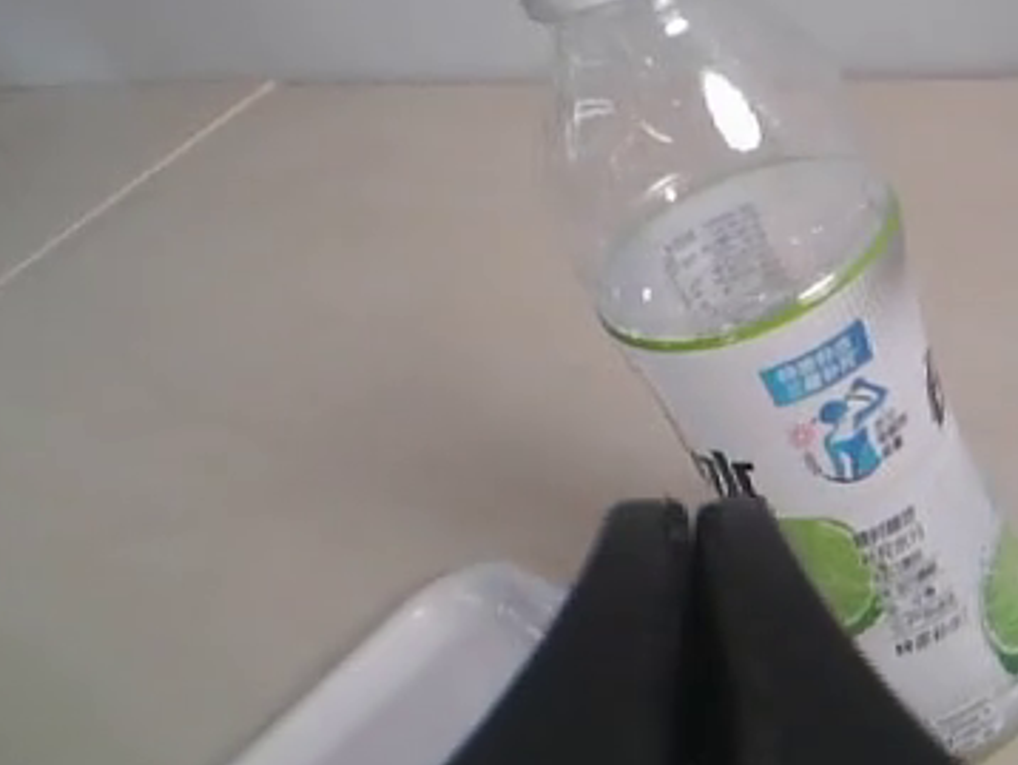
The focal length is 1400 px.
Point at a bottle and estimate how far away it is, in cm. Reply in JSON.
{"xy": [729, 220], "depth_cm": 27.3}
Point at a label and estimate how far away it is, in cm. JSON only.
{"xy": [811, 413], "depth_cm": 28.5}
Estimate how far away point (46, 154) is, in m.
1.01
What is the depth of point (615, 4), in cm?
26.0
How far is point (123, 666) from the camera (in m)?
0.50
